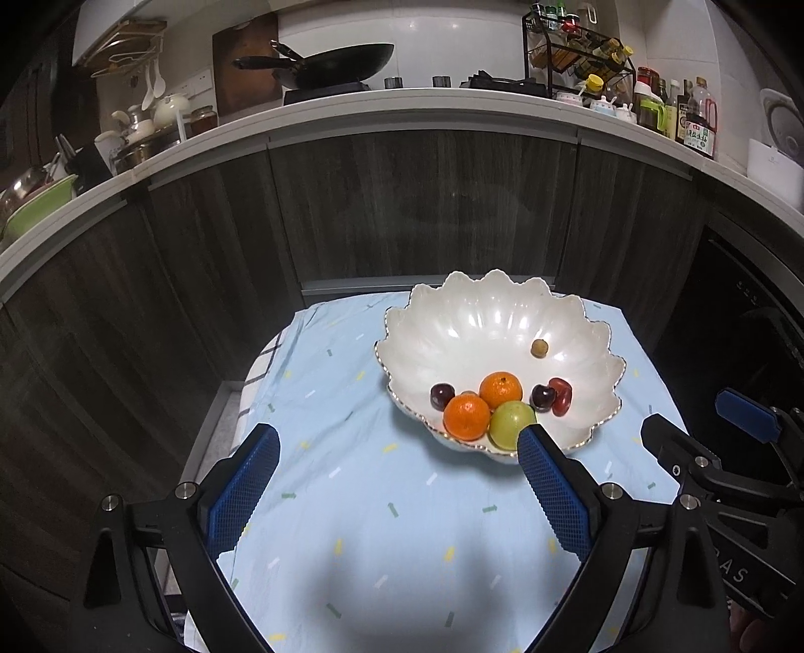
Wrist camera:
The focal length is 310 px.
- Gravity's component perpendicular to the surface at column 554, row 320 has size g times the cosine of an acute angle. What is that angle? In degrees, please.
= 52
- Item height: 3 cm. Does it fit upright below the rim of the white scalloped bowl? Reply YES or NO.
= YES.
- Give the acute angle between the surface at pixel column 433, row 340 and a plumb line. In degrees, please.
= 49
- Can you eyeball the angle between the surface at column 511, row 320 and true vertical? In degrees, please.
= 47
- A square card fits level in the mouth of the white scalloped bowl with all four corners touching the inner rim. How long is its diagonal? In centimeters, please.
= 27
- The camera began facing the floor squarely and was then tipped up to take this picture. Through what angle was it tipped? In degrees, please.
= 51
